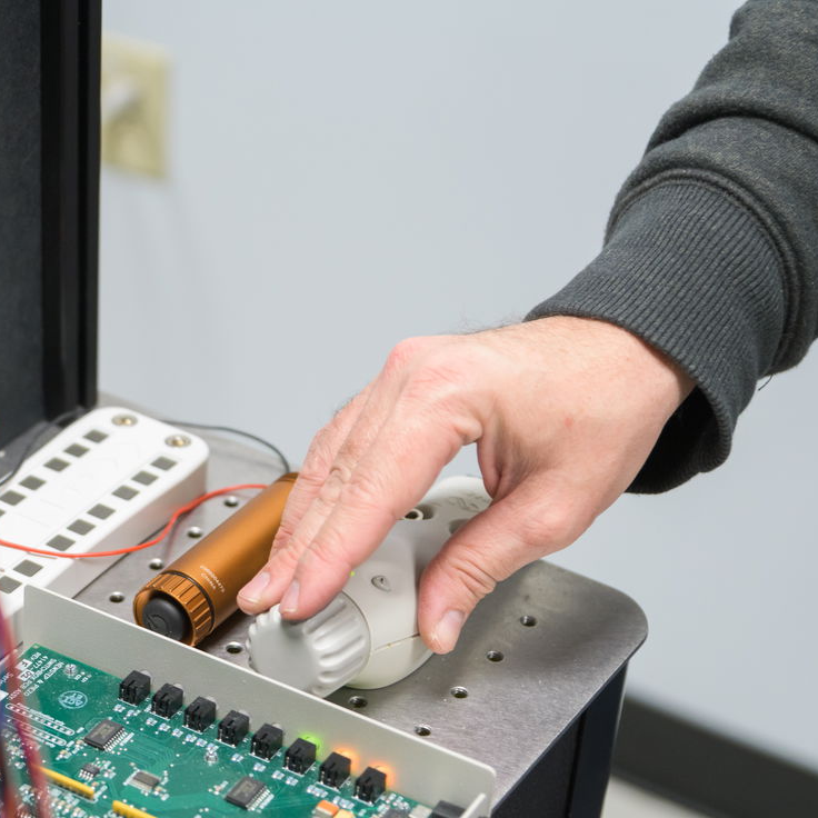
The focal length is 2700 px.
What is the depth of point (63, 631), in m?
0.98
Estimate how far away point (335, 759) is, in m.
0.93
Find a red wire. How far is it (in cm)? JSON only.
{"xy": [139, 547], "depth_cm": 107.7}
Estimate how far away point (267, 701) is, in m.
0.95
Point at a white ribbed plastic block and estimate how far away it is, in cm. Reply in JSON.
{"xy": [81, 505], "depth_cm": 106.9}
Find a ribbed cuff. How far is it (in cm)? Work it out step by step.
Pixel: (688, 309)
Endpoints: (672, 178), (707, 470)
Apparent span = √((707 − 672)² + (470 − 178)²) = 294 px
Real span ≈ 11.3 cm
Depth = focal length × real span ÷ apparent span = 2700 × 11.3 ÷ 294 = 103.8 cm
